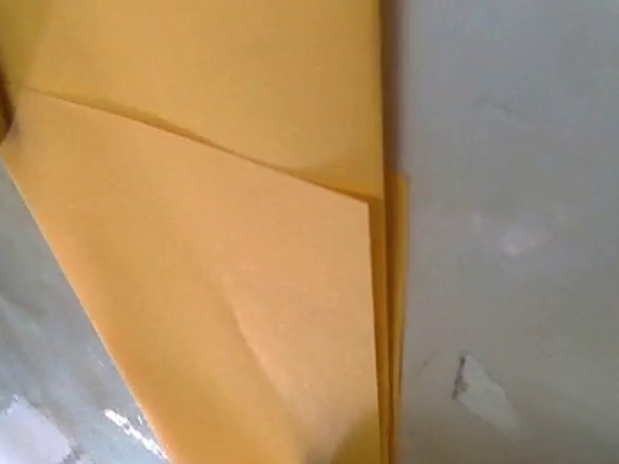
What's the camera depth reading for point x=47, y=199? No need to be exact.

0.12 m.

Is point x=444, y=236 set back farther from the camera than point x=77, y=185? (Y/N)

N.

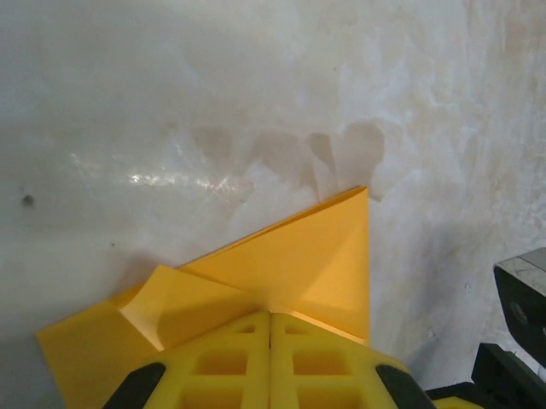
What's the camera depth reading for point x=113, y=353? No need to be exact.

0.07 m.

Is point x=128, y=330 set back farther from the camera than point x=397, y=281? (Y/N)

N.

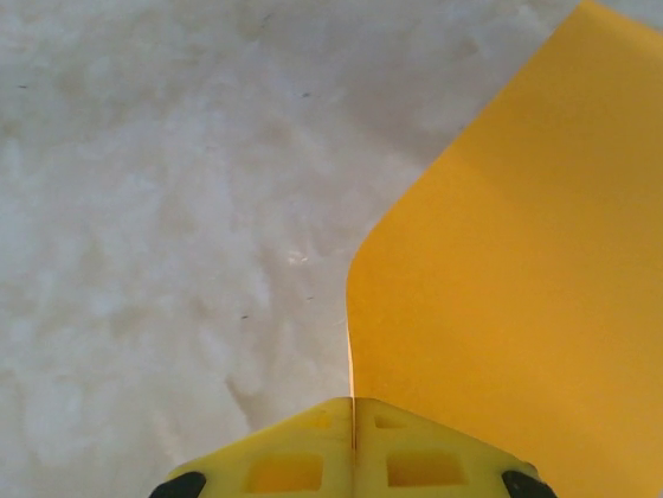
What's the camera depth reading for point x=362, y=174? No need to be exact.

0.18 m.

